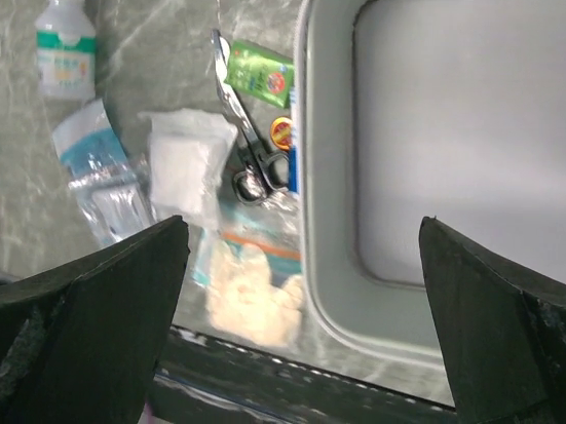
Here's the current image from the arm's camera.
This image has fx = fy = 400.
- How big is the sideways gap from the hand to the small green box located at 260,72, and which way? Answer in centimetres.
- left 3.9 centimetres
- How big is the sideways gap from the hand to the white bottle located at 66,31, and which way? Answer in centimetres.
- left 20.9 centimetres
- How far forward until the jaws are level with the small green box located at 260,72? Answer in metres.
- 0.171 metres
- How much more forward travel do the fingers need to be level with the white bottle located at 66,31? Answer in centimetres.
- 22.7 centimetres
